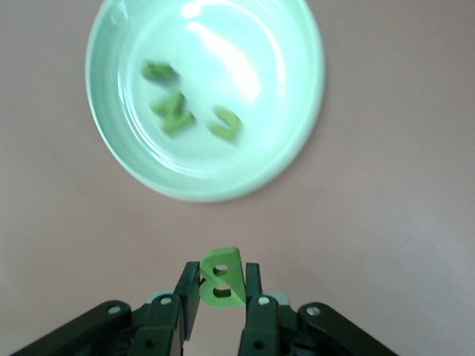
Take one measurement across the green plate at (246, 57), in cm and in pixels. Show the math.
Real size ≈ 19.7 cm
Edges: (89, 100), (320, 100)
Apparent size = 320 − 89 = 231 px
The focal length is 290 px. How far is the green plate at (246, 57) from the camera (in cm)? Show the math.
Distance = focal length × real size ÷ apparent size = 290 × 19.7 ÷ 231 = 24.7 cm
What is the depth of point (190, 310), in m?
0.13
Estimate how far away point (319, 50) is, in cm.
21.3
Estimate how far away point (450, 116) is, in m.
0.23
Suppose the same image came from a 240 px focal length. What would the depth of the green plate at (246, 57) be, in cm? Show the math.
Distance = focal length × real size ÷ apparent size = 240 × 19.7 ÷ 231 = 20.5 cm
